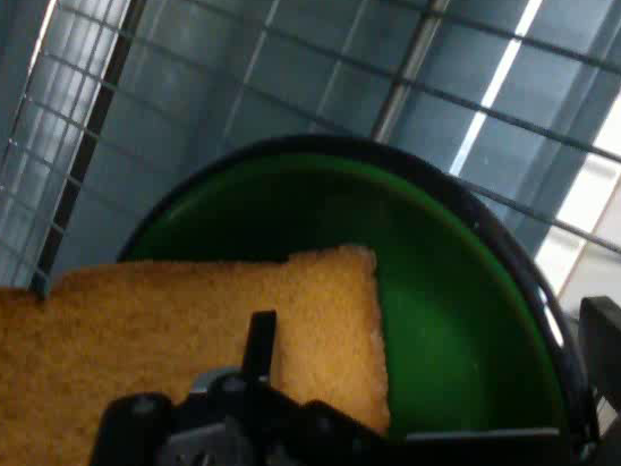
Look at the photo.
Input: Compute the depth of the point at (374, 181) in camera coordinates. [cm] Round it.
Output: Roughly 21 centimeters from the viewpoint.
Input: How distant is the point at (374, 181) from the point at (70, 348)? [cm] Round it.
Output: Approximately 11 centimeters.
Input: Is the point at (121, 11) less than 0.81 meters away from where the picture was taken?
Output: Yes
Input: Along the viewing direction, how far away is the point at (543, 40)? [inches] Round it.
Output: 11 inches or so.
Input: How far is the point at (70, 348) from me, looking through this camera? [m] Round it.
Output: Looks like 0.22 meters.
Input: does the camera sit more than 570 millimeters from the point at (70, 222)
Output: No
